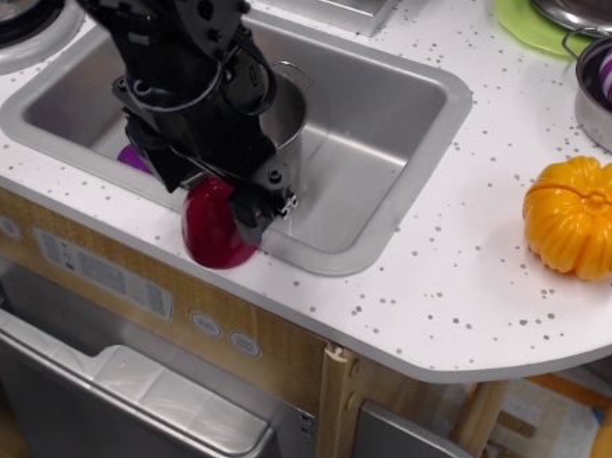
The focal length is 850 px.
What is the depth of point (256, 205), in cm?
37.9
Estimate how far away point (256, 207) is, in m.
0.380
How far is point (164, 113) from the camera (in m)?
0.337
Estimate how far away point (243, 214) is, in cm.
38.4
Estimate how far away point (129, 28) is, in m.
0.314
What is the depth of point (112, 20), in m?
0.318
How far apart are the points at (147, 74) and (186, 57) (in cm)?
2.1
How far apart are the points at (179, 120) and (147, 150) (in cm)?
6.3
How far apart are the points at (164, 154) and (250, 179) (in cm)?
7.4
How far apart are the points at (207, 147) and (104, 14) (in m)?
0.078
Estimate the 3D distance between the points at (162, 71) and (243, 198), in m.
0.079
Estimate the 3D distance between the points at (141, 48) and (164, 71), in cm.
1.4
